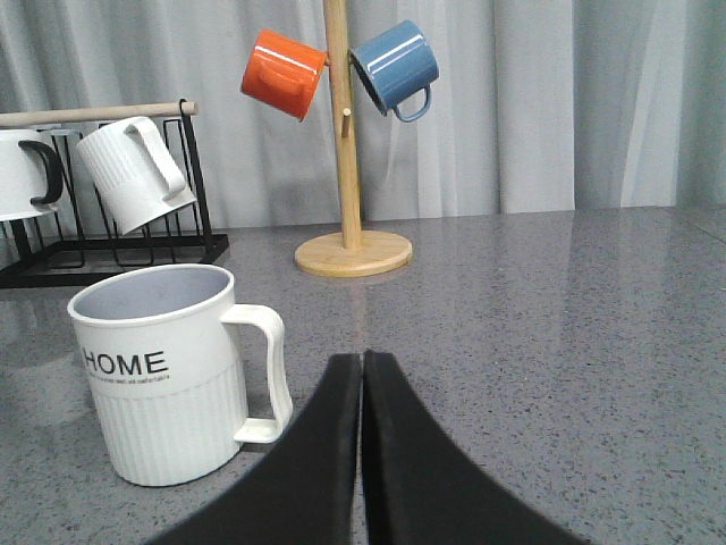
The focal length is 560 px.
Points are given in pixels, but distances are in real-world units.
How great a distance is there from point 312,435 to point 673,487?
260 mm

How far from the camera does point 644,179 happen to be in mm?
731

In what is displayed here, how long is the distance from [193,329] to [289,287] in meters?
0.282

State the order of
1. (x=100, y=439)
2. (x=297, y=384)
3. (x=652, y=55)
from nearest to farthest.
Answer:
1. (x=100, y=439)
2. (x=297, y=384)
3. (x=652, y=55)

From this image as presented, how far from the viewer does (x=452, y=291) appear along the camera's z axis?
521 mm

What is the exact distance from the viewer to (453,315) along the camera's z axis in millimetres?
470

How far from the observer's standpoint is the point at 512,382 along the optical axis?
0.367 m

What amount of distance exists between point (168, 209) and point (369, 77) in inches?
9.28

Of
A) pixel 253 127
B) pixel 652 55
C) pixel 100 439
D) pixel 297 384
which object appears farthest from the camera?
pixel 253 127

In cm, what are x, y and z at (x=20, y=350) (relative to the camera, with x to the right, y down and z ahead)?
(-27.8, 7.5, 46.3)

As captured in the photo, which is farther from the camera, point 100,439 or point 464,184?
point 464,184

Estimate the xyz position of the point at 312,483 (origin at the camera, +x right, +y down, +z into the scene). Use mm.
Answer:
(-6, 27, 68)

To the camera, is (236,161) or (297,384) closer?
(297,384)

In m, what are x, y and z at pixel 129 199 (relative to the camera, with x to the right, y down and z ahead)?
(-0.223, -0.058, 0.546)

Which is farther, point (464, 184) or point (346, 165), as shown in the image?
point (464, 184)

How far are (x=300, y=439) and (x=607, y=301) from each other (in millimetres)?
456

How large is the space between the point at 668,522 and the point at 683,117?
23.89 inches

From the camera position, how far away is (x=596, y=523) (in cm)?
25.2

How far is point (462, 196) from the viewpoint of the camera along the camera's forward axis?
77.2 cm

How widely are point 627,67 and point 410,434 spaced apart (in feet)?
2.388

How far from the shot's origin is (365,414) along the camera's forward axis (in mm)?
95

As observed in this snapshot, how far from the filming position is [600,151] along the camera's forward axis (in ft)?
2.394

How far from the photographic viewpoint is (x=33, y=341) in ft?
1.570
